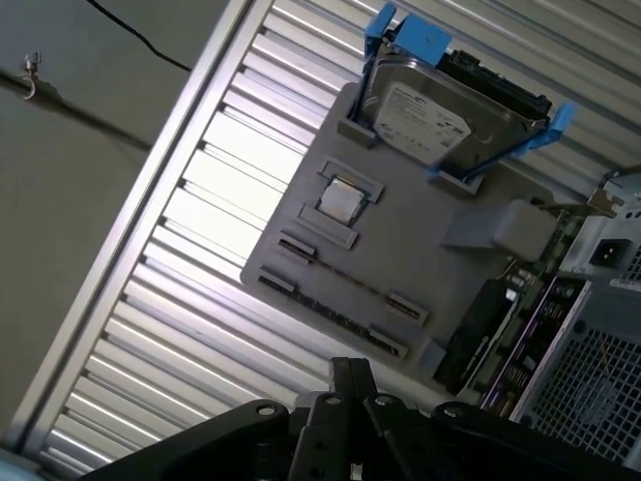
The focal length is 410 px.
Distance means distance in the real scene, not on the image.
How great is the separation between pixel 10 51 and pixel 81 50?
195 mm

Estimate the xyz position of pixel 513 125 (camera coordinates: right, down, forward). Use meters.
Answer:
(0.107, -0.064, 0.227)

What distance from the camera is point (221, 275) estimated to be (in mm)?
374

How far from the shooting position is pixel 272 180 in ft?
1.227

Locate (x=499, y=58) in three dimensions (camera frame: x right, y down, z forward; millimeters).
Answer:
(163, -166, 372)

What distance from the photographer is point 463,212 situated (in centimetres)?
35.8

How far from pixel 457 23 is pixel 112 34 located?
1098mm

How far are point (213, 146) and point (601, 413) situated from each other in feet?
1.164

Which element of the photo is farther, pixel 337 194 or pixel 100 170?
pixel 100 170

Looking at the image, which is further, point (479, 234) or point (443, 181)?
point (443, 181)

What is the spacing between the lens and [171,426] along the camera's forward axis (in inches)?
14.78

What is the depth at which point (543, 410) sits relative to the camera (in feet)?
0.958

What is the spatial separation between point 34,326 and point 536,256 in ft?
4.318

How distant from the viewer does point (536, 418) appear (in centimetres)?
29.3

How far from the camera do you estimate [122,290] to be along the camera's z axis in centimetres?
37.5

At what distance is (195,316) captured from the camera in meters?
0.375

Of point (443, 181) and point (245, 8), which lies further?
point (245, 8)

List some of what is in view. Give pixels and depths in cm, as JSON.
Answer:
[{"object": "ram", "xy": [346, 276], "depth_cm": 36.3}]
